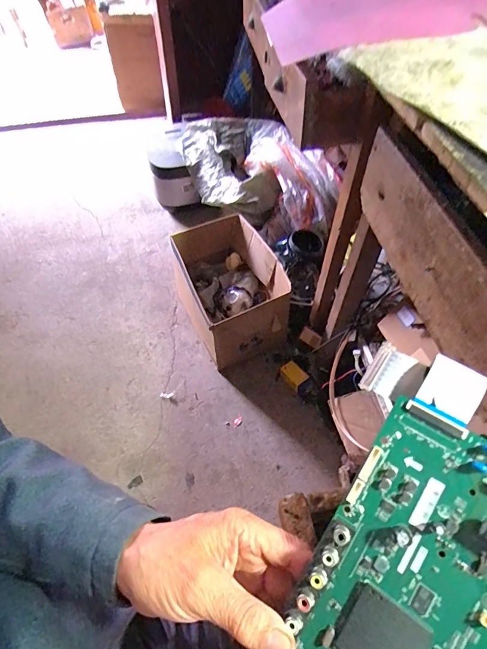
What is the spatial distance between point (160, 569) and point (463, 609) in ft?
0.578

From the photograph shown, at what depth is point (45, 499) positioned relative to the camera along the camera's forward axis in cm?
28.6

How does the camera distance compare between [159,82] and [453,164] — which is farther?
[159,82]

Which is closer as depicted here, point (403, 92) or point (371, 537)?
point (371, 537)

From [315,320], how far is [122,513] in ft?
3.057

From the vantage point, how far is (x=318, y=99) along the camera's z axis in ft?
2.101

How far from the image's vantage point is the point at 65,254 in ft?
4.473

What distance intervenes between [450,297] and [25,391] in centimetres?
110.7

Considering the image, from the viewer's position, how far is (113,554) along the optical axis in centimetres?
24.8

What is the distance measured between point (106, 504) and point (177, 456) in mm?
762

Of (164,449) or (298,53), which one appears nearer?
(298,53)

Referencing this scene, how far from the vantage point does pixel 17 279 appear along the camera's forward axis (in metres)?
1.314

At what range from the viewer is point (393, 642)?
213mm

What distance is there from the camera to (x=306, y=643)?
0.224 m

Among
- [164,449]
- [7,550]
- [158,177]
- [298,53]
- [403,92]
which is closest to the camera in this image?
[7,550]

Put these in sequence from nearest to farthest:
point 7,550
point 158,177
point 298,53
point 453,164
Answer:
point 7,550 → point 453,164 → point 298,53 → point 158,177

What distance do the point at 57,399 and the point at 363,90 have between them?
1050 mm

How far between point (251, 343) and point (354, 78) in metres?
0.691

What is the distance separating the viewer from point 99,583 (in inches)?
9.98

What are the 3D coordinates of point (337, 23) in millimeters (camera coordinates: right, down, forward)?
(148, -475, 591)

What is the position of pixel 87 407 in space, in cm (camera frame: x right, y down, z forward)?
(-44.3, 23.5, 106.2)

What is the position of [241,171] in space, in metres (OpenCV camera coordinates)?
(-0.008, -0.582, 1.427)

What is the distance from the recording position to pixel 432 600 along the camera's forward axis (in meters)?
0.213
